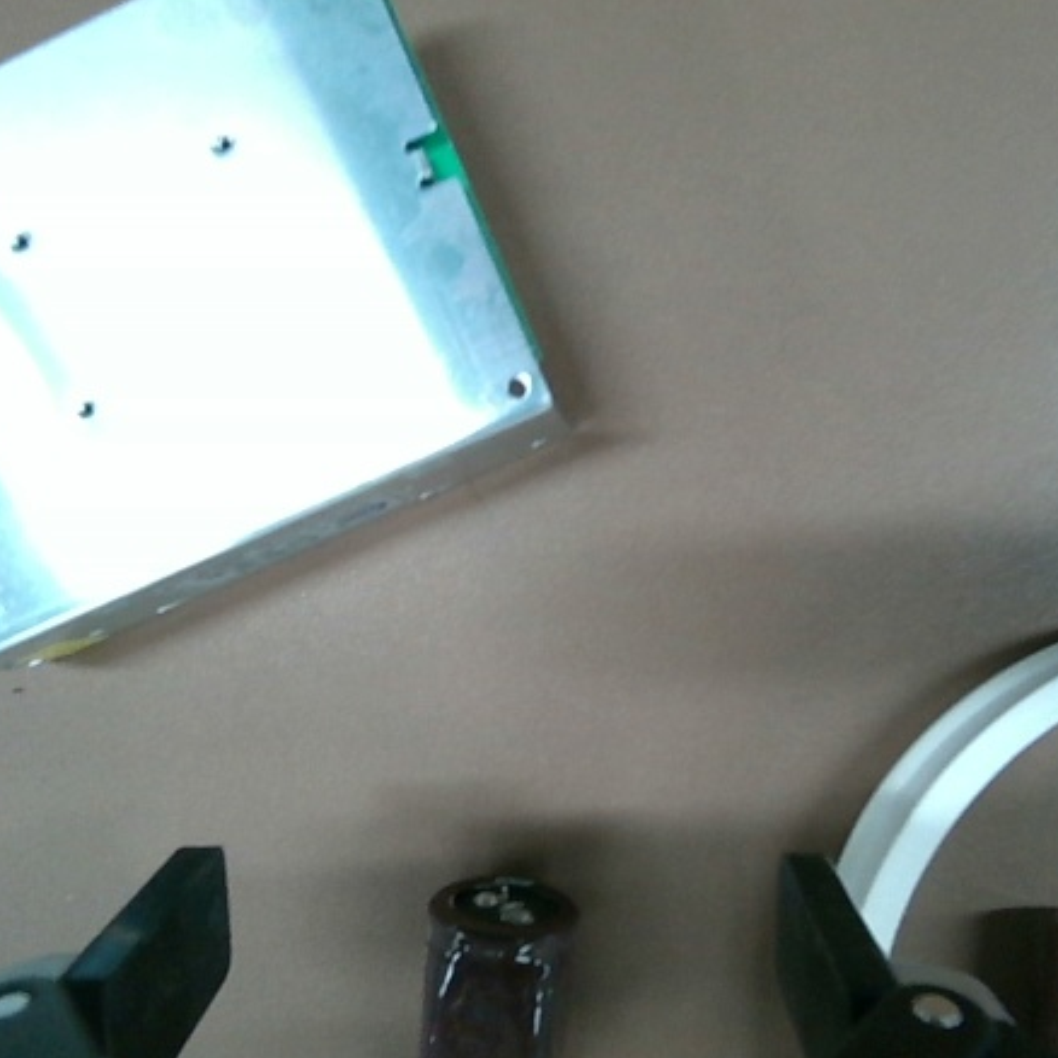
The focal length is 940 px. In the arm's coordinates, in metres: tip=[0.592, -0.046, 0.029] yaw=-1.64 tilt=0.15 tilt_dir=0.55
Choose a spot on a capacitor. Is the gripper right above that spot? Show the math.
Capacitor: at (491, 993)
Spot straight below the gripper: (528, 844)
Offset right in the picture ~ -0.005 m
Offset up in the picture ~ -0.021 m
Picture right, in the arm's axes = (cos(yaw), sin(yaw)) = (cos(-1.64), sin(-1.64)) = (-0.069, -0.998)
Picture up, in the arm's axes = (-sin(yaw), cos(yaw)) = (0.998, -0.069)
Move = offset right * picture right + offset up * picture up = -0.005 * (-0.069, -0.998) + (-0.021) * (0.998, -0.069) = (-0.021, 0.006) m
New position = tip + move = (0.592, -0.046) + (-0.021, 0.006) = (0.571, -0.040) m
Distance to move = sqrt((-0.021)**2 + 0.006**2) = 0.022 m
Lined up (within 0.02 m)? 0.022 >= 0.02, so no
